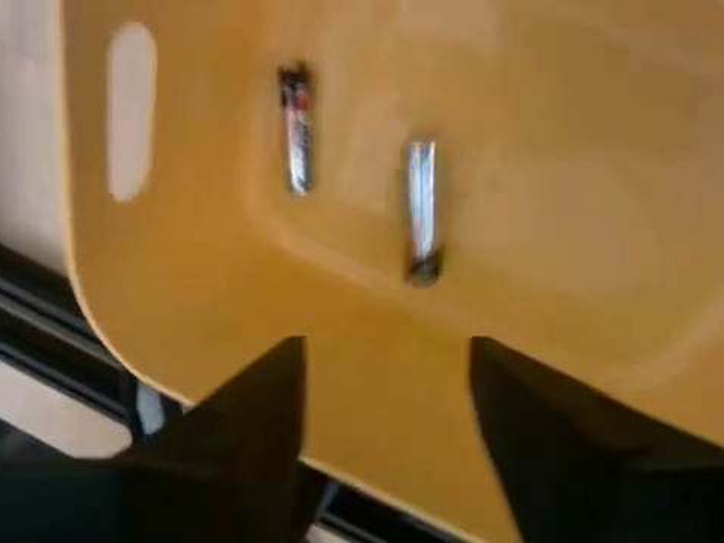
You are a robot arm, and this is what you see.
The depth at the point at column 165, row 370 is 15 cm.
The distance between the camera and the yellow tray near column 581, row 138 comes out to 15 cm.
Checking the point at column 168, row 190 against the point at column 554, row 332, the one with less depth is the point at column 168, row 190.
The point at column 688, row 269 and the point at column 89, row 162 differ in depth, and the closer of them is the point at column 89, row 162.
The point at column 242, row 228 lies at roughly 19 cm from the camera.
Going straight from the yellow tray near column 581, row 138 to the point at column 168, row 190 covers 13 cm.
